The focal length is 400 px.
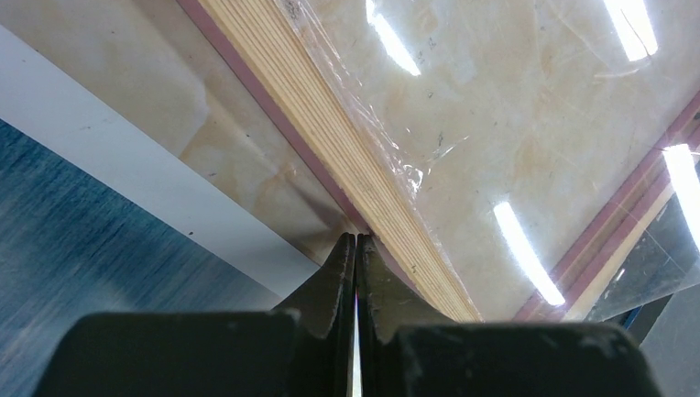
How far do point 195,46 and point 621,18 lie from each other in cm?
22.1

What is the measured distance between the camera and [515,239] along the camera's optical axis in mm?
219

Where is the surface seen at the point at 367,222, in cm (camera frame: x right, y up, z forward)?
(0.7, -0.9, 14.5)

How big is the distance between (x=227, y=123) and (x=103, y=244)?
1.89 inches

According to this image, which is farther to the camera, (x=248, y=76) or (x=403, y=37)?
(x=403, y=37)

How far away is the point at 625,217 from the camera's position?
26.6cm

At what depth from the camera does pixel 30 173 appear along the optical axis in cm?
9.6

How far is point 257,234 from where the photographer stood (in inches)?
5.26

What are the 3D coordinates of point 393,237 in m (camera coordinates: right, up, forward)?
(0.017, -0.015, 0.150)

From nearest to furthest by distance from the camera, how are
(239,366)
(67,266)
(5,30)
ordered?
(239,366) → (5,30) → (67,266)

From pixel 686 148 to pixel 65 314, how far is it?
14.81 inches

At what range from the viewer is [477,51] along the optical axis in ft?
0.531

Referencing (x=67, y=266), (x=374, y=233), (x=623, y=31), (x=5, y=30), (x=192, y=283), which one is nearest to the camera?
(x=5, y=30)

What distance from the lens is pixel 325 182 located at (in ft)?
0.463

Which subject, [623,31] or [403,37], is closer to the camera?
[403,37]

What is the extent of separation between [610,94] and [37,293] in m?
0.277

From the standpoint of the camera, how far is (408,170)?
0.162 metres

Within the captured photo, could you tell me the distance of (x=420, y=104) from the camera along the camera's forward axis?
0.507ft

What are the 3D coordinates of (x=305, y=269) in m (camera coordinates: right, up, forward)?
(-0.017, -0.026, 0.148)

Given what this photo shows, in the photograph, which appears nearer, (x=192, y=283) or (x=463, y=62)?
(x=192, y=283)

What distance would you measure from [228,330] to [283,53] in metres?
0.094

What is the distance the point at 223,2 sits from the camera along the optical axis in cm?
10.1

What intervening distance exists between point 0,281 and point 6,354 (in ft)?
0.070
